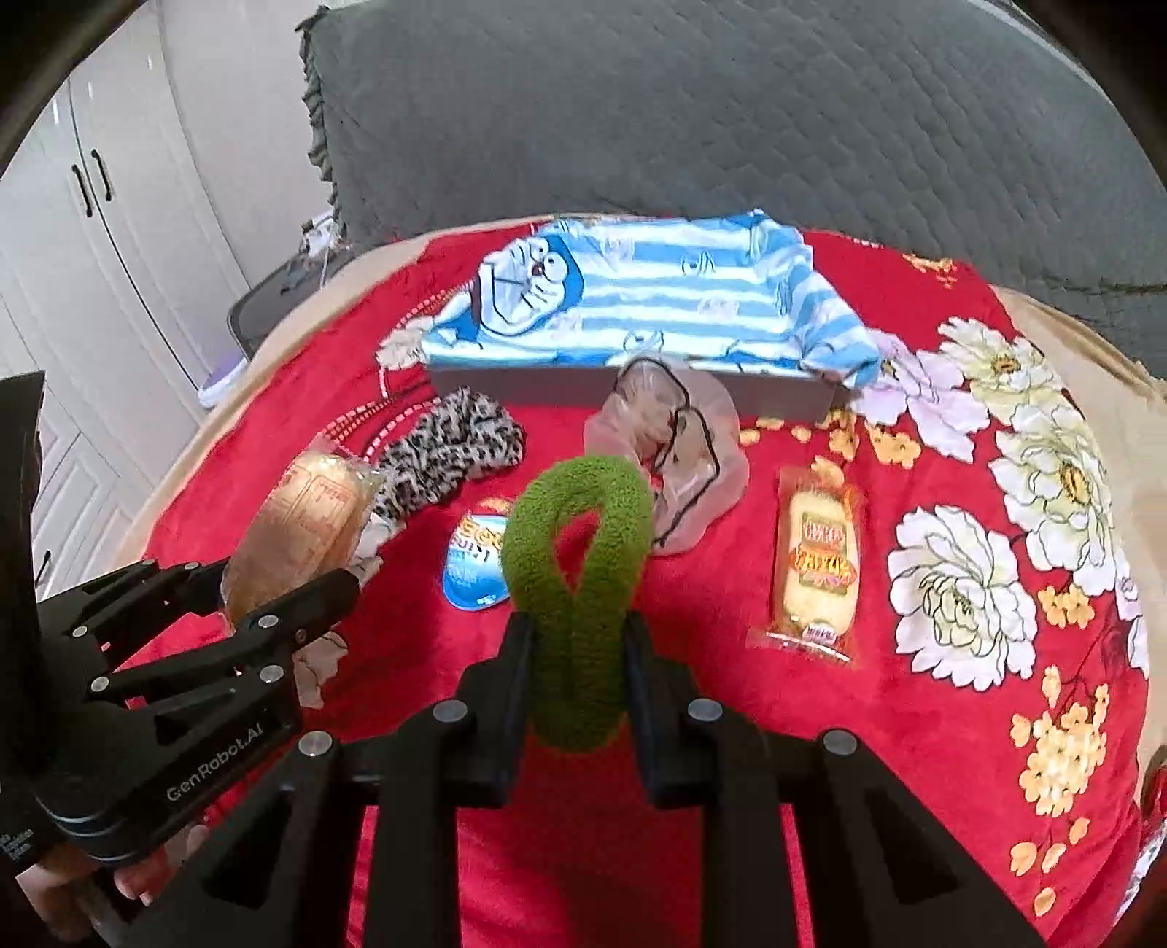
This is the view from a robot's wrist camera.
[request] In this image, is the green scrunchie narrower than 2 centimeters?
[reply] Nope
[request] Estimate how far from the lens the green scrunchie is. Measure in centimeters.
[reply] 11.2 centimeters
